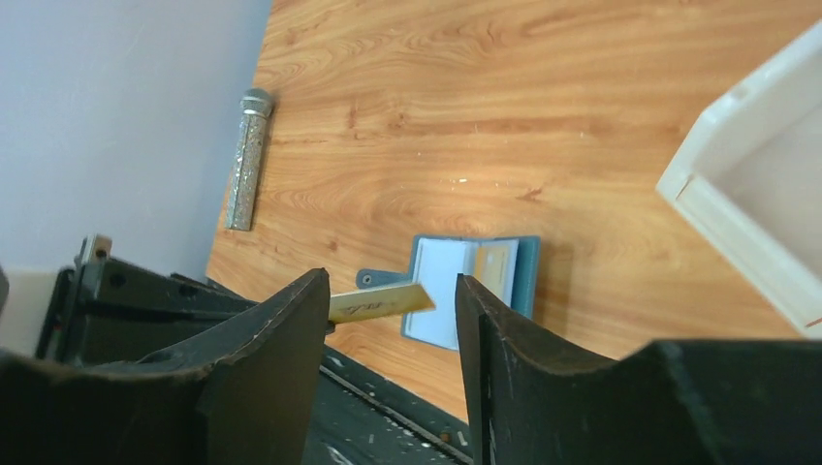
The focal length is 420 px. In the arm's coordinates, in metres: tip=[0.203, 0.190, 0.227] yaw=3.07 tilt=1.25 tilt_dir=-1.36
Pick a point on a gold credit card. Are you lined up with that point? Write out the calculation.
Gold credit card: at (383, 303)
Spot straight below the gripper: (587, 314)
Error right in the picture ≈ -0.053 m
Error up in the picture ≈ -0.001 m
Picture right, in the arm's axes = (cos(yaw), sin(yaw)) = (cos(3.07), sin(3.07)) = (-0.997, 0.072)
Picture up, in the arm's axes = (-sin(yaw), cos(yaw)) = (-0.072, -0.997)
Move = error right · picture right + error up · picture up = -0.053 · (-0.997, 0.072) + (-0.001) · (-0.072, -0.997) = (0.053, -0.003) m
Target = tip + move = (0.203, 0.190) + (0.053, -0.003) = (0.256, 0.187) m
Length of the move = √(0.053² + (-0.003)²) = 0.053 m
Lined up (within 0.02 m)? 0.053 ≥ 0.02, so no
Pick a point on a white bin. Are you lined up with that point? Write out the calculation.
White bin: at (766, 194)
Spot straight below the gripper: (587, 314)
Error right in the picture ≈ 0.115 m
Error up in the picture ≈ 0.065 m
Picture right, in the arm's axes = (cos(yaw), sin(yaw)) = (cos(3.07), sin(3.07)) = (-0.997, 0.072)
Picture up, in the arm's axes = (-sin(yaw), cos(yaw)) = (-0.072, -0.997)
Move = error right · picture right + error up · picture up = 0.115 · (-0.997, 0.072) + 0.065 · (-0.072, -0.997) = (-0.119, -0.057) m
Target = tip + move = (0.203, 0.190) + (-0.119, -0.057) = (0.084, 0.133) m
Length of the move = √((-0.119)² + (-0.057)²) = 0.132 m
Lined up (within 0.02 m)? 0.132 ≥ 0.02, so no
